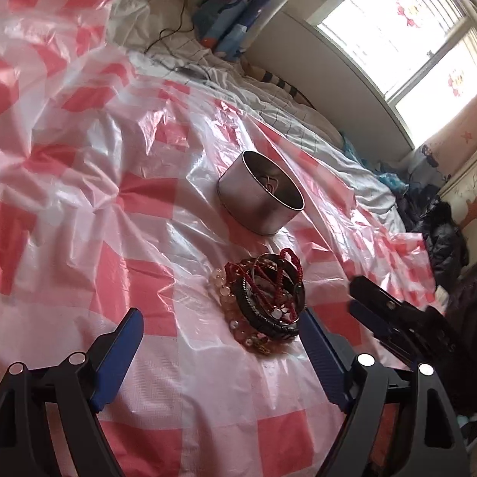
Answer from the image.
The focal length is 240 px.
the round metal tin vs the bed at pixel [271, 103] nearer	The round metal tin
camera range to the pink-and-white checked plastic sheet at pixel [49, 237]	122 mm
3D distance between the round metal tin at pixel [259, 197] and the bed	701 mm
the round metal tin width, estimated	92 mm
